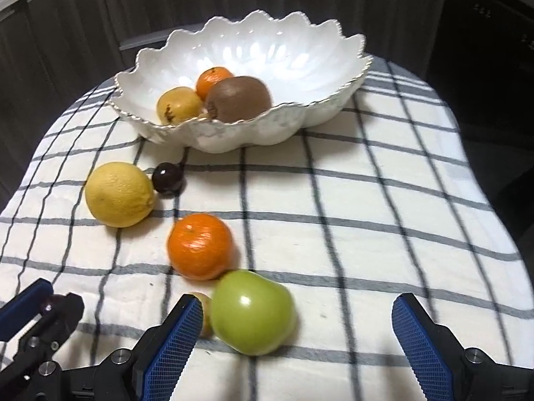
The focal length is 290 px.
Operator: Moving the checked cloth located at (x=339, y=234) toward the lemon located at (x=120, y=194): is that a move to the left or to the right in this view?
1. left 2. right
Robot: 1
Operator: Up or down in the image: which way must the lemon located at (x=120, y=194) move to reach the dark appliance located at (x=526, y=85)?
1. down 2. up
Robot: 2
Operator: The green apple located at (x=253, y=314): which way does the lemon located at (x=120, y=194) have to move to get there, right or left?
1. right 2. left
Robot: 1
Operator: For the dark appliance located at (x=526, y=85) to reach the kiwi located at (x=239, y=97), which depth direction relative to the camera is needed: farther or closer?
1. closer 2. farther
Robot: 1
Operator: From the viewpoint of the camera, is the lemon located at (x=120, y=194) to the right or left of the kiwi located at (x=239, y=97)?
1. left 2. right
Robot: 1
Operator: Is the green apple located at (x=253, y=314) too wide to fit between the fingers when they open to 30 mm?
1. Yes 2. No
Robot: 1
